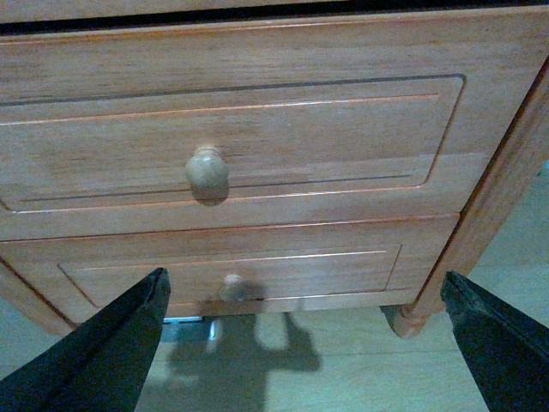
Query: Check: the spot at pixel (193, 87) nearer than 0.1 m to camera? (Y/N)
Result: N
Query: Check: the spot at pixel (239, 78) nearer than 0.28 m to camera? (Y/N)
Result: Y
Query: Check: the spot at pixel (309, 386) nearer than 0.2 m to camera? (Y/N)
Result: N
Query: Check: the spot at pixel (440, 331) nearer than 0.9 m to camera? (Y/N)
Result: Y
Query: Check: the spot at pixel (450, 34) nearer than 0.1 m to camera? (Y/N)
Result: N
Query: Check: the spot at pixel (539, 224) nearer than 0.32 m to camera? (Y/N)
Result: N
